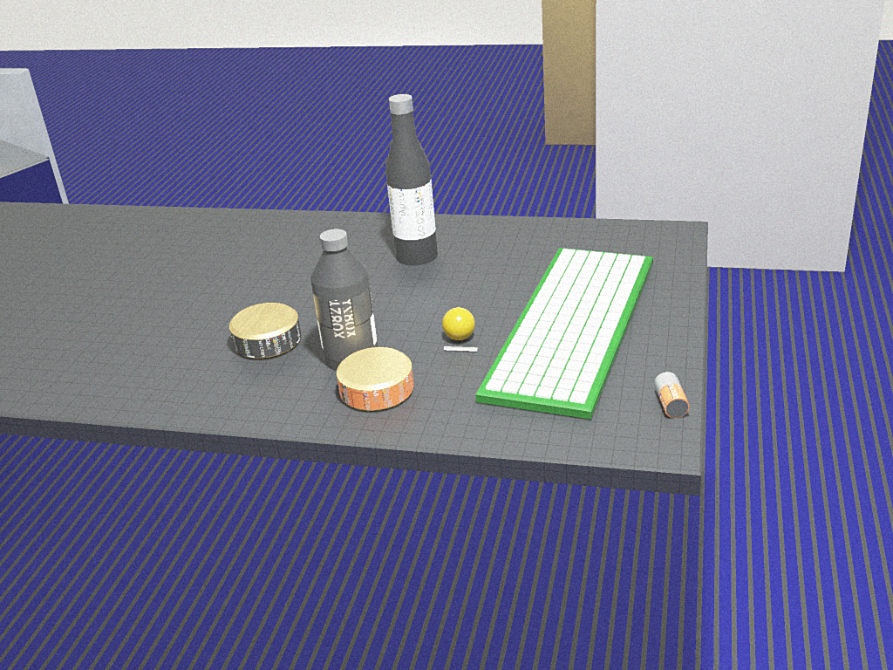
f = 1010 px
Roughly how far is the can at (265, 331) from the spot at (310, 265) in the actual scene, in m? Roughly 0.24 m
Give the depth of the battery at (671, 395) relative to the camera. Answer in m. Roughly 1.06 m
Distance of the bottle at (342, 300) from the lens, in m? Roughly 1.14 m
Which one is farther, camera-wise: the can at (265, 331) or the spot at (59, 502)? The spot at (59, 502)
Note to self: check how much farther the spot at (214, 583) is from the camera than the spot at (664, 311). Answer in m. Roughly 0.97 m
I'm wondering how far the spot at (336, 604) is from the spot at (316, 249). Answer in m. Roughly 0.96 m
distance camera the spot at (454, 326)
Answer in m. Roughly 1.21 m
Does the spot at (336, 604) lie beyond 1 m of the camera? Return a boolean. True
